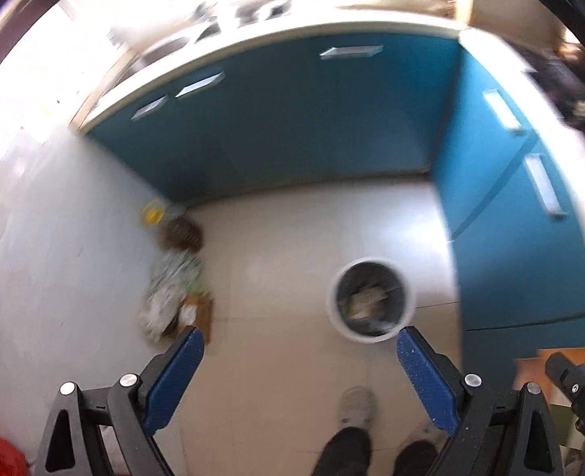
### Depth-wise, which is further back, point (x=301, y=56) or point (x=164, y=149)? Reply in plain English.
Out of point (x=301, y=56) and point (x=164, y=149), the one further from the camera is point (x=164, y=149).

### From this vantage point, how far off is point (x=310, y=309), in cm? Reply in plain English.
Point (x=310, y=309) is at a depth of 94.5 cm.

### Tell me how far into the scene point (x=306, y=178) sits, measured from the camera. Use cm. Reply in plain English.
Measured from the camera, point (x=306, y=178) is 105.3 cm away.

